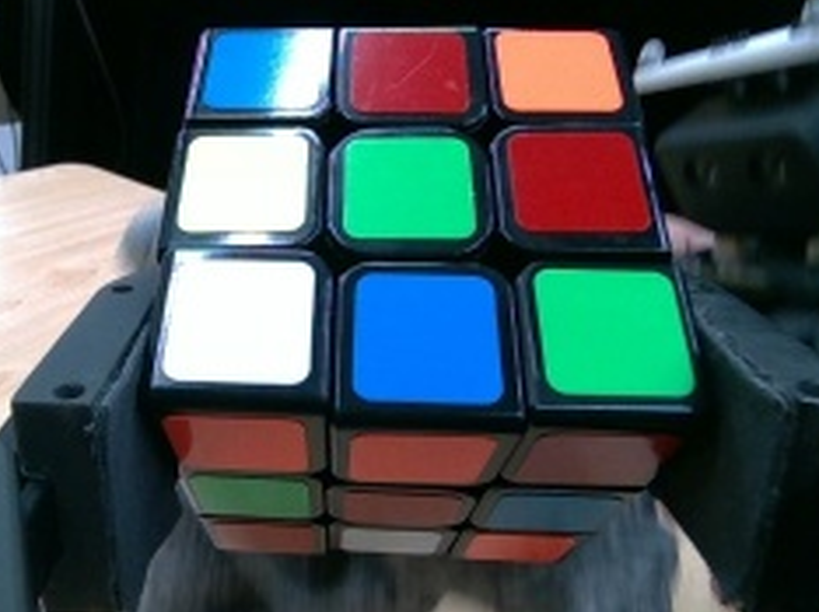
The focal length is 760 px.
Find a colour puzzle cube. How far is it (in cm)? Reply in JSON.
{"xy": [425, 365], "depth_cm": 8.6}
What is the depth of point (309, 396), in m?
0.08
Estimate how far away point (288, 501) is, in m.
0.11
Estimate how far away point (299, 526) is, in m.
0.13
